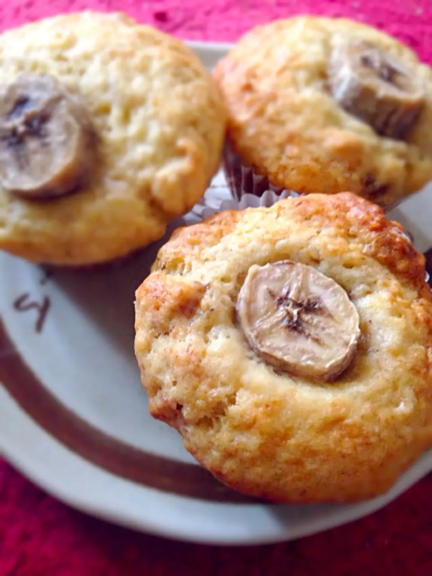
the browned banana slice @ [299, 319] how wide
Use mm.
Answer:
Approx. 27 millimeters
